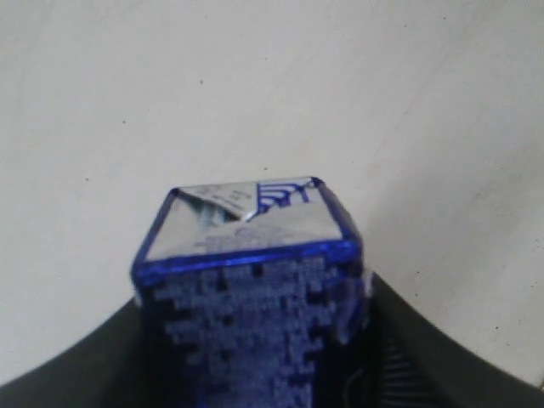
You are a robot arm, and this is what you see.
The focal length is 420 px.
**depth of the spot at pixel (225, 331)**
I'd say 7.6cm.

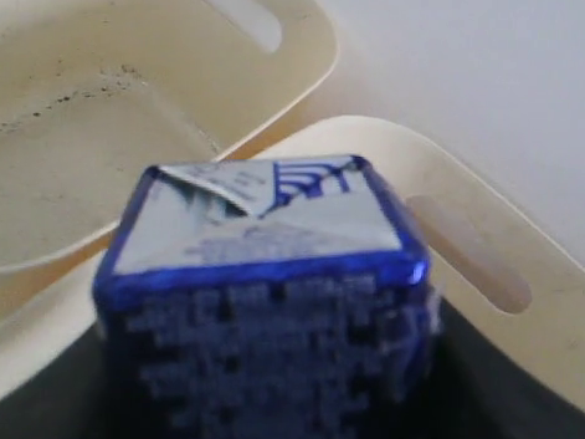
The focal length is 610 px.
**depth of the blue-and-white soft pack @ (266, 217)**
I'd say 9.1cm.

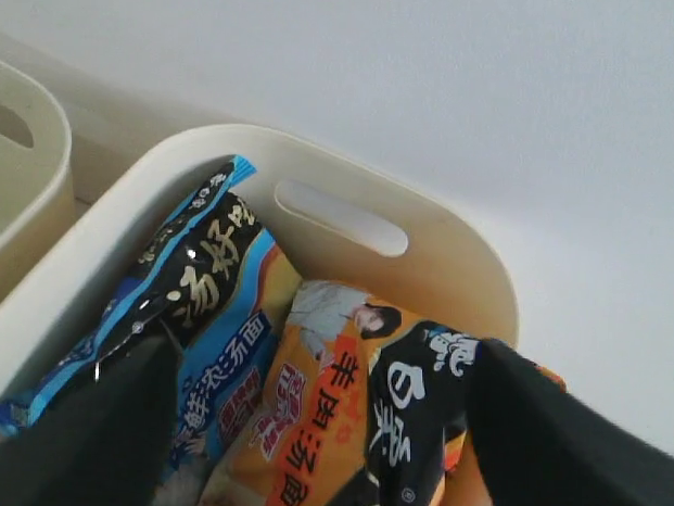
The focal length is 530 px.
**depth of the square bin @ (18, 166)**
I'd say 28.8cm.

